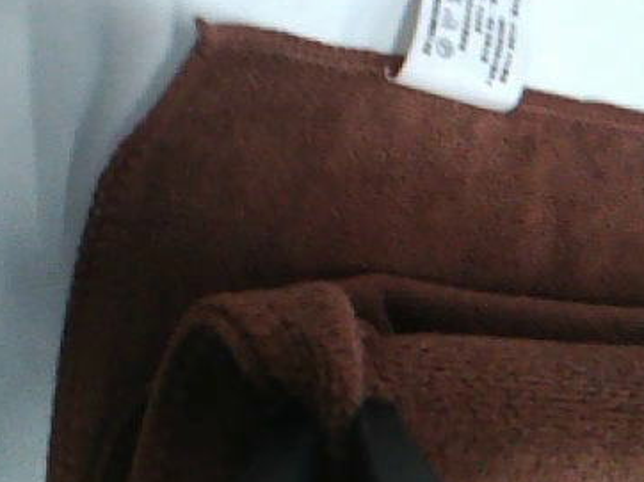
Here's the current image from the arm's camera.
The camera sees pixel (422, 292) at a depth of 174 millimeters.
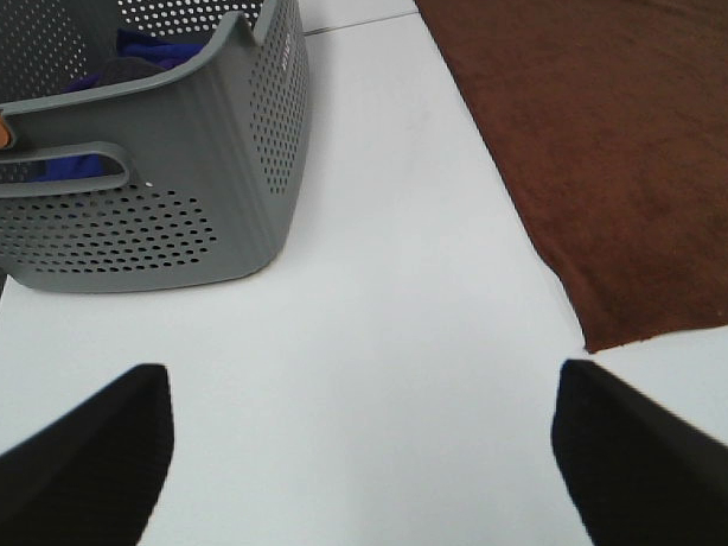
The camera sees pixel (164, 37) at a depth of 650 millimeters.
